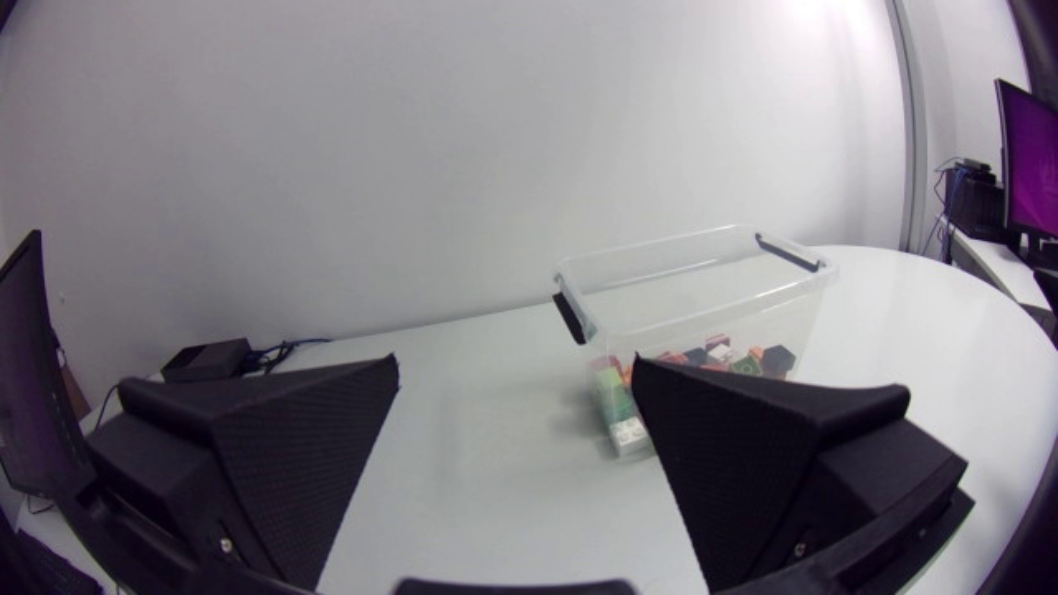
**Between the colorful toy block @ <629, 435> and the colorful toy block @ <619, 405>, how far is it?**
0.064m

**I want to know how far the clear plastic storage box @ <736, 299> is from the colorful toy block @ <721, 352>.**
0.209m

